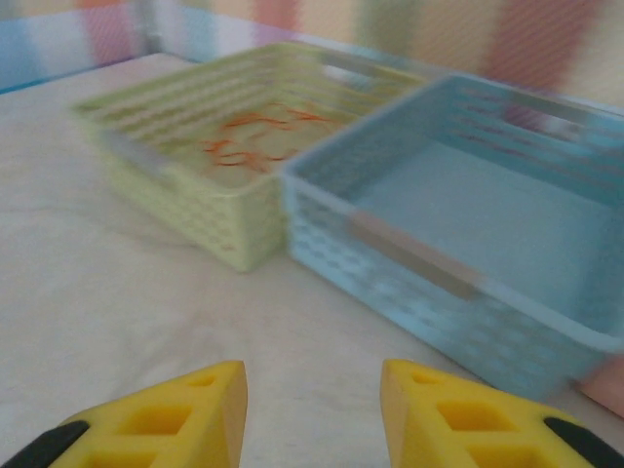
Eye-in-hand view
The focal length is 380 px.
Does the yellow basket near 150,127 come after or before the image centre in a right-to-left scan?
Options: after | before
after
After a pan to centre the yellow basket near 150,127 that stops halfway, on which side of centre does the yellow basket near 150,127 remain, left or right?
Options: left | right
left
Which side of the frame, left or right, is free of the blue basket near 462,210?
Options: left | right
left
